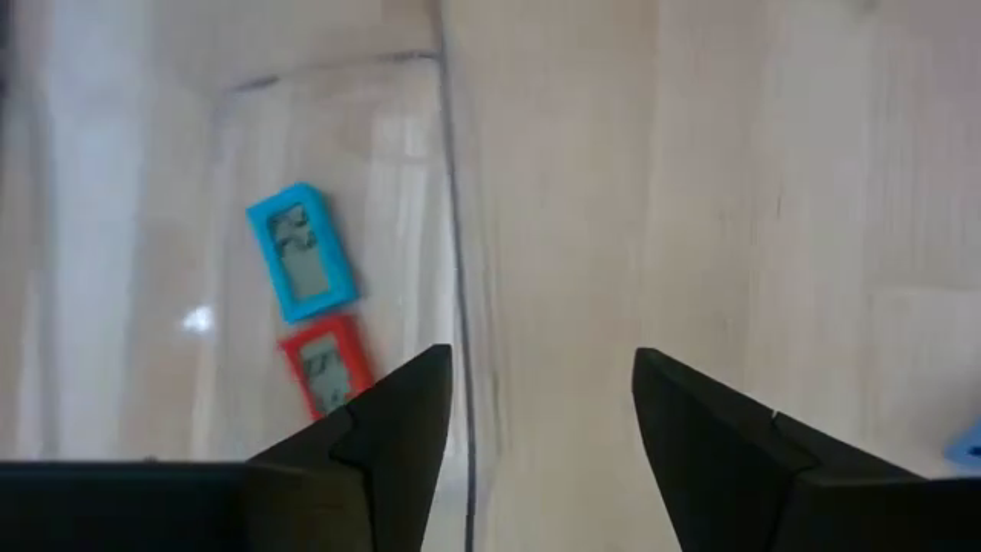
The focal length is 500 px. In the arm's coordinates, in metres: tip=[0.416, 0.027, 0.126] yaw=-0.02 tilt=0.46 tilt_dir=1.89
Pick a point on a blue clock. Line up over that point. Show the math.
Blue clock: at (308, 262)
Going straight down, the gripper lands at: (562, 344)
Error right in the picture ≈ -0.122 m
Error up in the picture ≈ 0.041 m
Picture right, in the arm's axes = (cos(yaw), sin(yaw)) = (cos(-0.02), sin(-0.02)) = (1.000, -0.020)
Picture up, in the arm's axes = (-sin(yaw), cos(yaw)) = (0.020, 1.000)
Move = error right · picture right + error up · picture up = -0.122 · (1.000, -0.020) + 0.041 · (0.020, 1.000) = (-0.121, 0.043) m
Goal = tip + move = (0.416, 0.027) + (-0.121, 0.043) = (0.295, 0.070) m
Length of the move = √((-0.121)² + 0.043²) = 0.128 m
Lined up before the move (within 0.02 m)? 0.128 ≥ 0.02, so no
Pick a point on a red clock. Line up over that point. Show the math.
Red clock: at (325, 353)
Going straight down, the gripper lands at: (562, 344)
Error right in the picture ≈ -0.113 m
Error up in the picture ≈ -0.004 m
Picture right, in the arm's axes = (cos(yaw), sin(yaw)) = (cos(-0.02), sin(-0.02)) = (1.000, -0.020)
Picture up, in the arm's axes = (-sin(yaw), cos(yaw)) = (0.020, 1.000)
Move = error right · picture right + error up · picture up = -0.113 · (1.000, -0.020) + (-0.004) · (0.020, 1.000) = (-0.113, -0.002) m
Goal = tip + move = (0.416, 0.027) + (-0.113, -0.002) = (0.303, 0.025) m
Length of the move = √((-0.113)² + (-0.002)²) = 0.113 m
Lined up before the move (within 0.02 m)? 0.113 ≥ 0.02, so no
